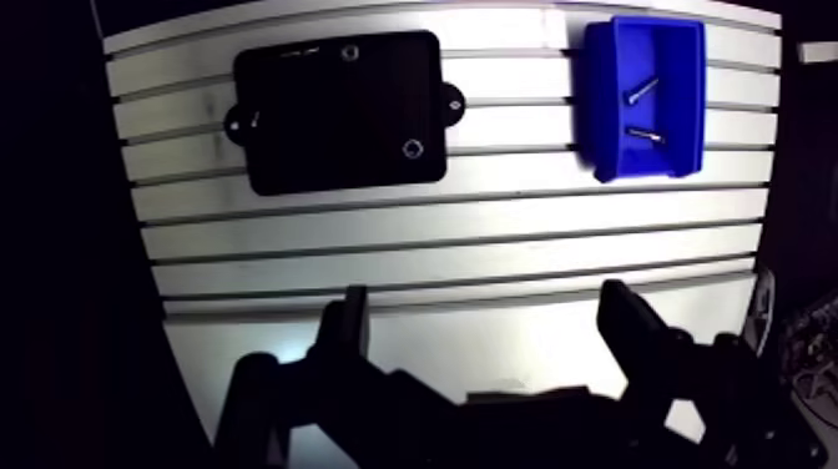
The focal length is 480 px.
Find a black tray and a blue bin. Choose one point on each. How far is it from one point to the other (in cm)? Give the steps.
Black tray: at (332, 124), depth ≈ 45.8 cm
Blue bin: at (602, 105), depth ≈ 42.2 cm
Offset in the image plane ≈ 26.4 cm
Depth offset = 45.8 - 42.2 = 3.6 cm
Straight-line distance = √(offset in the image plane² + depth offset²) = √(26.4² + 3.6²) = 26.6 cm
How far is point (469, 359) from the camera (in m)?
0.569
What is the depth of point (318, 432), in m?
0.615
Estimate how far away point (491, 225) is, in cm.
51.1
